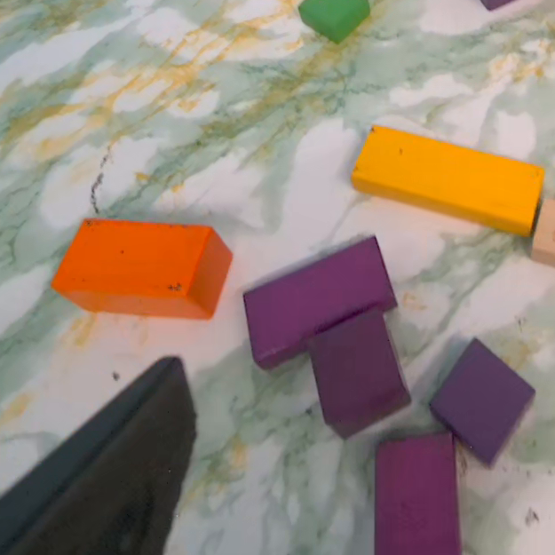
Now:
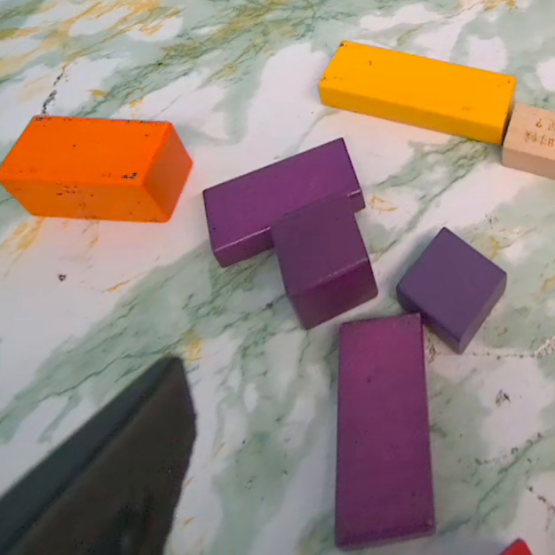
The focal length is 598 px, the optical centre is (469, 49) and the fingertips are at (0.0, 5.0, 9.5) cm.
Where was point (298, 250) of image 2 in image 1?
[333, 369]
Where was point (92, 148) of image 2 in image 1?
[139, 255]
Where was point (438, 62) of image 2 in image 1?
[467, 149]
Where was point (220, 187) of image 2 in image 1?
[260, 290]
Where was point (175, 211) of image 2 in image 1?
[217, 308]
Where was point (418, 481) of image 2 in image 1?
out of view
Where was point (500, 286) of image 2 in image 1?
[528, 403]
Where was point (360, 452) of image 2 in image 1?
out of view
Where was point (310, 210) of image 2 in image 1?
[344, 323]
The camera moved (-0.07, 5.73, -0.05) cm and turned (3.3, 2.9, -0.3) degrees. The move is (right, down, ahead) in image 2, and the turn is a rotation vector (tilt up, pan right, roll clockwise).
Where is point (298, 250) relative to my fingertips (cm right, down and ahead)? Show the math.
In image 1: (333, 369)
Lens distortion: small
Corrected for the turn = (333, 369) rotated by (-3.3, -2.9, 0.3) degrees = (294, 419)
Shift in y = 419 - 250 = 169 px
Pixels from centre = 419 - 49 = 370 px
Depth = (focal length * move down - pixels from centre * move ahead) / shift = (598 * 5.73 - 370 * (-0.05)) / 169 = (3426.54 - (-18.5)) / 169 = 3445.04 / 169 = 20.4 cm
Right of the camera ≈ -5.9 cm
Down from the camera ≈ 6.4 cm
Offset = (right, down, depth) - fingertips = (-5.9, 6.4, 20.4) - (0.0, 5.0, 9.5) = (-5.9, 1.4, 10.9) cm
Is that point where the fingertips would close? no
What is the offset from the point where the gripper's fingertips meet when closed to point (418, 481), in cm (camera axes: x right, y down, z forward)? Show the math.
In image 1: out of view, so can't triangulate
Depth ≈ 18.0 cm
Right of the camera ≈ -1.6 cm
Down from the camera ≈ 12.2 cm
Offset = (right, down, depth) - fingertips = (-1.6, 12.2, 18.0) - (0.0, 5.0, 9.5) = (-1.6, 7.2, 8.5) cm
Is that point where the fingertips would close? no
